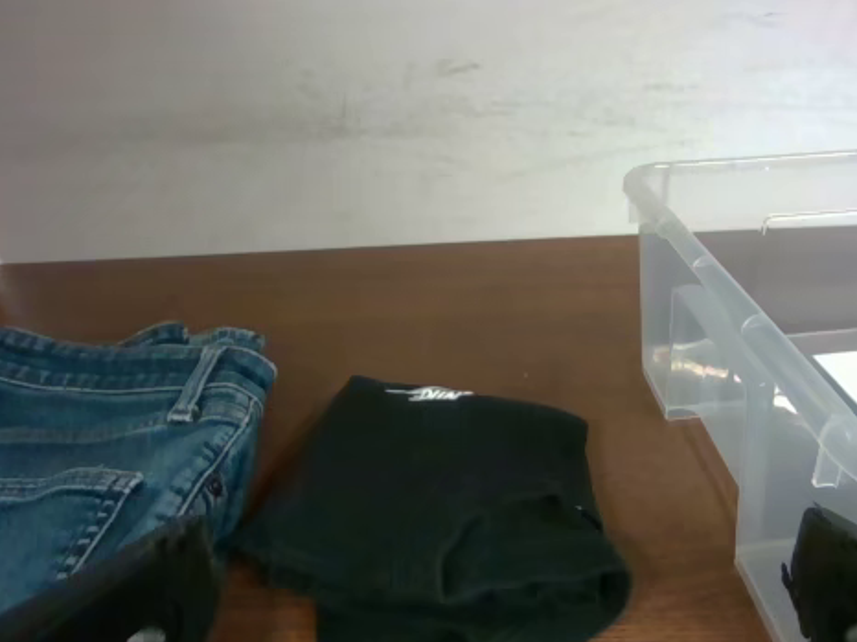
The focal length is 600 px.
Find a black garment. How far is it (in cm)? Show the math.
Position in the image: (427, 527)
Opposite edges: (252, 519), (598, 519)
Size in pixels = 598 − 252 = 346 px
Actual size ≈ 16.3 cm
Depth = focal length × actual size / size in pixels = 600 × 16.3 / 346 = 28.3 cm
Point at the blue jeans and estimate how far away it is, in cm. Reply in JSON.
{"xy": [89, 440], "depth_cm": 32.7}
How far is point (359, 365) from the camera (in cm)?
44.8
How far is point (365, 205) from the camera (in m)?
0.623
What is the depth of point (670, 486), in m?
0.332
